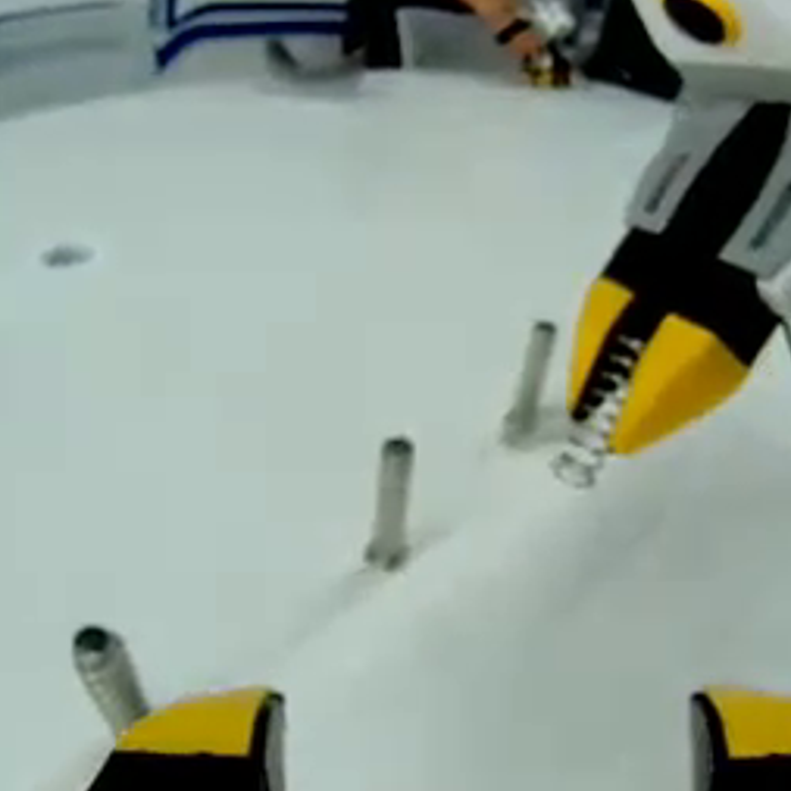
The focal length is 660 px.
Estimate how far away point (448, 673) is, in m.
0.22
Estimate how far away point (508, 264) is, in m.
0.52
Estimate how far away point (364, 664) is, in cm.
21.6
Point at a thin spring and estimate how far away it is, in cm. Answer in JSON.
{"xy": [623, 364], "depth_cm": 21.6}
